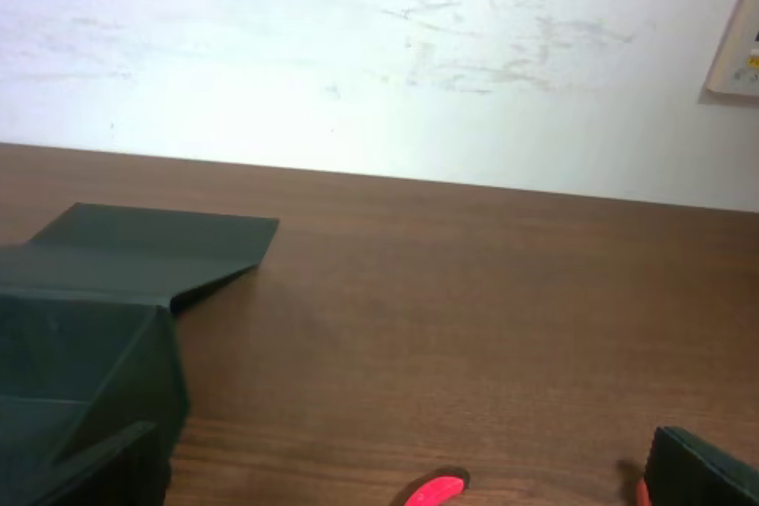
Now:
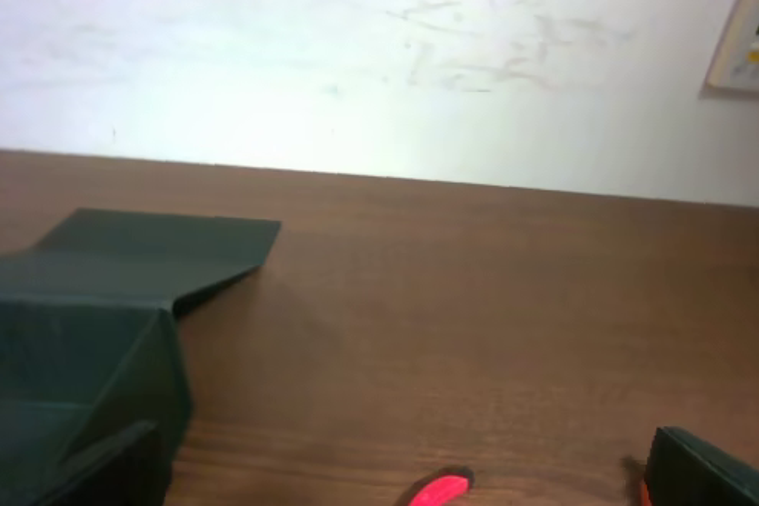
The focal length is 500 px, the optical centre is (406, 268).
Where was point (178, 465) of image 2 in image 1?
[175, 463]
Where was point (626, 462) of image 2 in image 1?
[622, 464]
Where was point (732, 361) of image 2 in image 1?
[728, 365]
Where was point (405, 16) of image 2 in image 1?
[407, 15]
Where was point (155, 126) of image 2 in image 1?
[154, 122]
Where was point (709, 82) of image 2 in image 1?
[708, 86]
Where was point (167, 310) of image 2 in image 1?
[165, 307]
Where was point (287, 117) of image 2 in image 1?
[287, 115]
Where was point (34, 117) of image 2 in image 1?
[32, 111]
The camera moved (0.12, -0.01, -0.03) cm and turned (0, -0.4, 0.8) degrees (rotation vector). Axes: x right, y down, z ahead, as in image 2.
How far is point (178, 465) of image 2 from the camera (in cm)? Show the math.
Same point in image 1: (175, 463)
Lens distortion: small
With the camera's turn undone = (175, 463) rotated by (0, 0.4, -0.8) degrees = (182, 466)
Disparity in x = 182 - 178 = 4 px, too small to triangulate
Estimated depth ≈ 27.2 cm
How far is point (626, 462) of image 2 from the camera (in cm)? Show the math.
Same point in image 1: (622, 464)
Lens distortion: small
With the camera's turn undone = (622, 464) rotated by (0, 0.4, -0.8) degrees = (629, 462)
Disparity in x = 629 - 626 = 3 px, too small to triangulate
Estimated depth ≈ 29.6 cm
